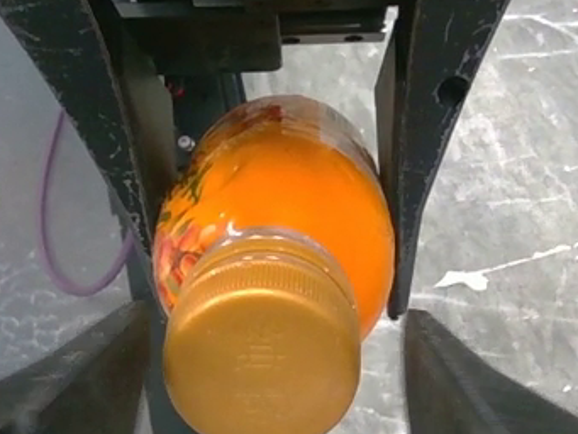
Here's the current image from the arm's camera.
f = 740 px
**which one is more distant the spot at pixel (46, 29) or the spot at pixel (456, 299)**
The spot at pixel (456, 299)

**What's the depth to the spot at pixel (219, 295)?**
0.140 m

**The spot at pixel (258, 300) or the spot at pixel (83, 158): which one is nearer the camera?**
The spot at pixel (258, 300)

